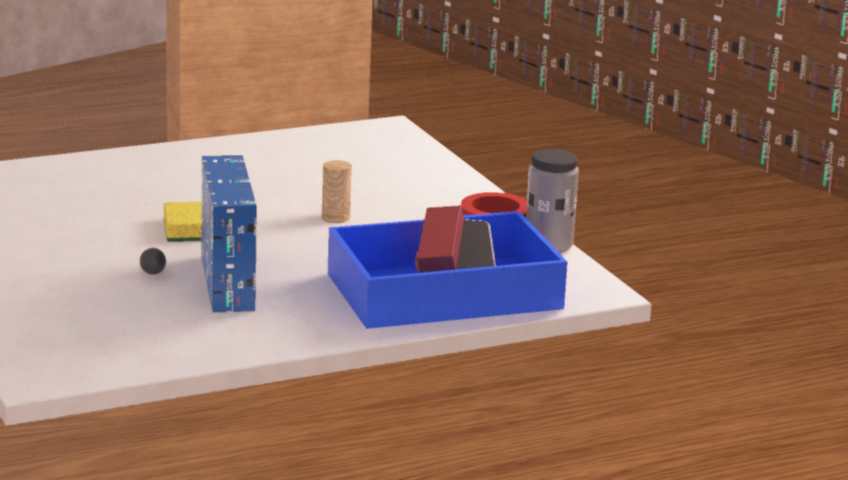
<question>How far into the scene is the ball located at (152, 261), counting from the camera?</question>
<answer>About 3.16 meters</answer>
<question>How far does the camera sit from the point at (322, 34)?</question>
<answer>About 5.69 meters</answer>
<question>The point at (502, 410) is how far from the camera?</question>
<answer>About 4.92 meters</answer>
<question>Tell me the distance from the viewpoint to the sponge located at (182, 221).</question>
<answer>About 3.30 meters</answer>
